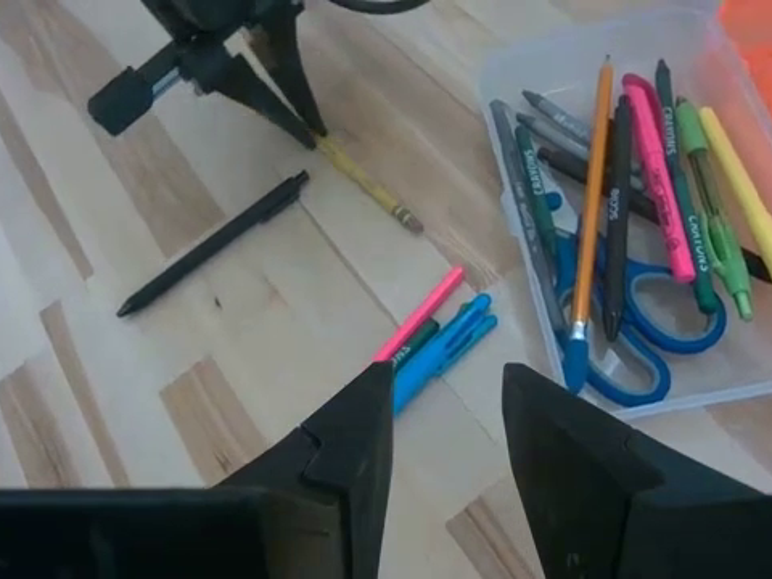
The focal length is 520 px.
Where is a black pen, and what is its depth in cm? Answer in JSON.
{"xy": [280, 198], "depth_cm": 32.9}
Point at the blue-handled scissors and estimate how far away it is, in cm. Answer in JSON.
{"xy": [645, 336], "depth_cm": 25.1}
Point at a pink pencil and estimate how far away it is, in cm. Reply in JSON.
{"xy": [441, 291], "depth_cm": 28.7}
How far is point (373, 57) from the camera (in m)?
0.37
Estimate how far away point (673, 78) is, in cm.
30.7
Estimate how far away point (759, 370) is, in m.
0.24
